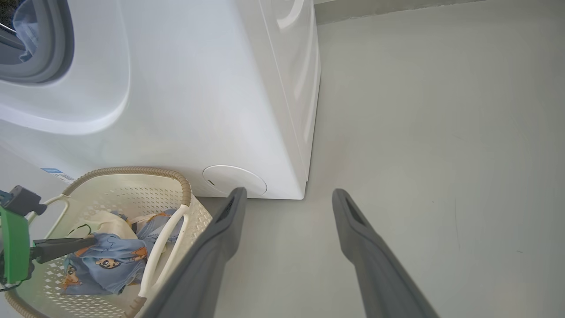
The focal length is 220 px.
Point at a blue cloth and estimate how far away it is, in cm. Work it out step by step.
Location: (107, 264)
Edge pixels: (103, 294), (111, 234)
Span in pixels = √((111 − 103)² + (294 − 234)²) = 61 px
Real span ≈ 9.7 cm
Depth = focal length × real span / span in pixels = 220 × 9.7 / 61 = 35.0 cm
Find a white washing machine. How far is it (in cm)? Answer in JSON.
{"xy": [177, 88], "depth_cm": 21.3}
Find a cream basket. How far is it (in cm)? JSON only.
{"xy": [138, 191], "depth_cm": 40.1}
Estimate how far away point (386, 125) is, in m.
0.446
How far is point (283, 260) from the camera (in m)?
0.336
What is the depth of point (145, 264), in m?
0.354
